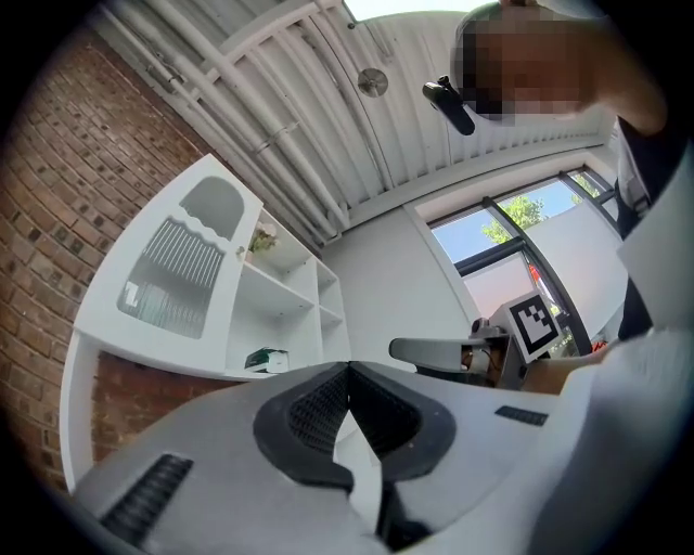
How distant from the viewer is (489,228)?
145.6 cm

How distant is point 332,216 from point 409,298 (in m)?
1.24

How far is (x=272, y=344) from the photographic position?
723 mm

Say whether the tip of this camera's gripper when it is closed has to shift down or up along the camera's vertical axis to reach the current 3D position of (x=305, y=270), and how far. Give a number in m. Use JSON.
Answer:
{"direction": "up", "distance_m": 0.092}

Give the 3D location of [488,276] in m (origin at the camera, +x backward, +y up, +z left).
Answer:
(-1.273, 0.002, -1.331)

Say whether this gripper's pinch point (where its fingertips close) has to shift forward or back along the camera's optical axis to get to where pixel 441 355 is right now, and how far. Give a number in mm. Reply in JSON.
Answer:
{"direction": "forward", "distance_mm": 35}

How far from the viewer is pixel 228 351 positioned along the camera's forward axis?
50.7cm

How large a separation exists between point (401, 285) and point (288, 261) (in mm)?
883

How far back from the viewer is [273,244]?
71.5 cm

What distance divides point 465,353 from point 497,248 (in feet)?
5.93

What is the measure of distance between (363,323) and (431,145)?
6.311ft

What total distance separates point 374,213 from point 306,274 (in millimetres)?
1222

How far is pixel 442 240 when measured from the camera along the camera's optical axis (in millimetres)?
1660

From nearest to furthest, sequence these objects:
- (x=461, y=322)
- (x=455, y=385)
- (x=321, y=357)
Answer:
(x=455, y=385) < (x=321, y=357) < (x=461, y=322)

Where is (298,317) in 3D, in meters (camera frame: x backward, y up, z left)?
(-0.776, -0.197, 0.243)

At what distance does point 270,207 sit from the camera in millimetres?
1292

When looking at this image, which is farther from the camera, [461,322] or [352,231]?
[352,231]

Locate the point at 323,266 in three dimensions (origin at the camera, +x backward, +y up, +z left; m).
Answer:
(-1.044, 0.071, 0.157)

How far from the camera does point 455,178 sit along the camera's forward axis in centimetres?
145.9

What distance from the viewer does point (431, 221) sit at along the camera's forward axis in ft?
5.93

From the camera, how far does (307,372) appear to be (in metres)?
0.09

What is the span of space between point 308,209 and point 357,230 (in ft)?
2.23

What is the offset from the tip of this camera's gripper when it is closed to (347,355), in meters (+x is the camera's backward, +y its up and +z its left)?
(-0.789, -0.401, 0.011)

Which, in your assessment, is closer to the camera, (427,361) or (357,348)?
(427,361)

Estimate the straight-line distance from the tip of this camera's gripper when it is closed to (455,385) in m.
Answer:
0.07

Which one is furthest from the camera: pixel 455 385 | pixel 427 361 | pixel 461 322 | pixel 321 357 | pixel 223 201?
pixel 461 322

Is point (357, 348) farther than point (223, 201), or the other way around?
point (357, 348)
